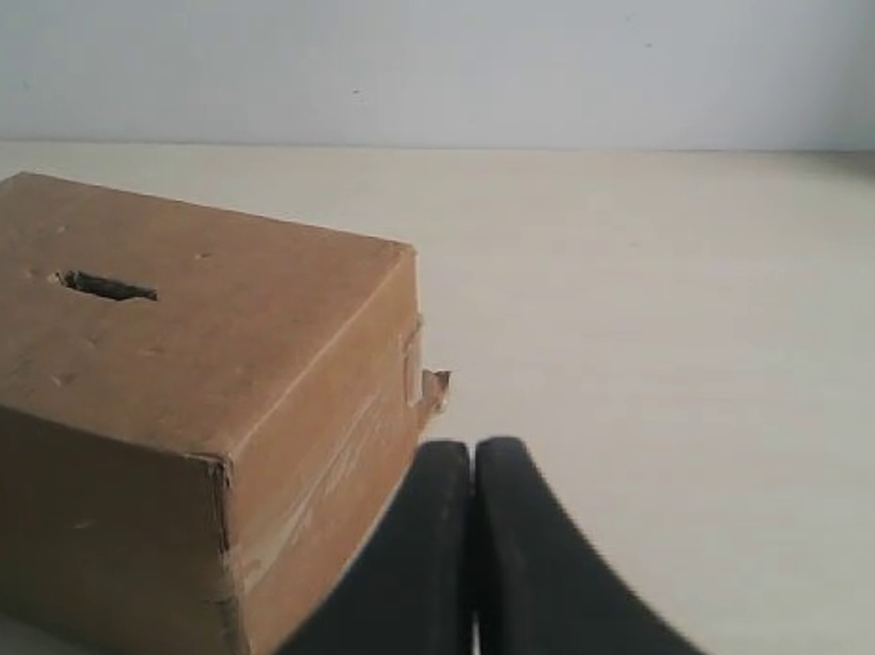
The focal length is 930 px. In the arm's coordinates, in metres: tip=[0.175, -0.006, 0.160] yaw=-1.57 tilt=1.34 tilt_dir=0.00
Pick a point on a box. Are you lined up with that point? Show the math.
Box: pixel (142, 413)
Spot straight below the gripper: below the picture
Offset right in the picture ~ -0.090 m
Offset up in the picture ~ 0.121 m
Picture right, in the arm's axes = (cos(yaw), sin(yaw)) = (cos(-1.57), sin(-1.57)) = (0.001, -1.000)
Picture up, in the arm's axes = (-sin(yaw), cos(yaw)) = (1.000, 0.001)
Move = offset right * picture right + offset up * picture up = -0.090 * (0.001, -1.000) + 0.121 * (1.000, 0.001) = (0.121, 0.090) m
Target = tip + move = (0.175, -0.006) + (0.121, 0.090) = (0.296, 0.084) m
Length of the move = sqrt(0.121**2 + 0.090**2) = 0.151 m
Lined up (within 0.02 m)? 0.151 >= 0.02, so no
